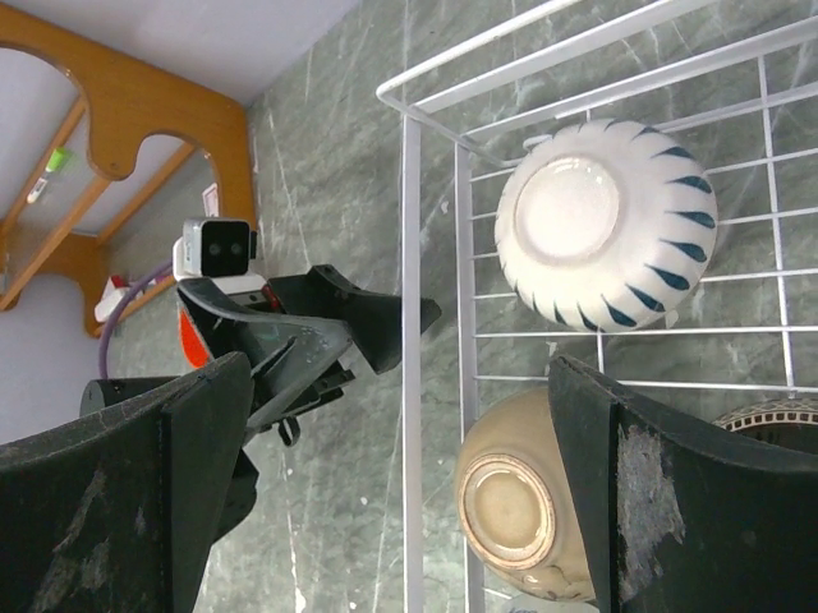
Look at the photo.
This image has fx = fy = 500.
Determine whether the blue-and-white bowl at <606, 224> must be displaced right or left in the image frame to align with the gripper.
left
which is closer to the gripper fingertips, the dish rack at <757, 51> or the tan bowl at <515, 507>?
tan bowl
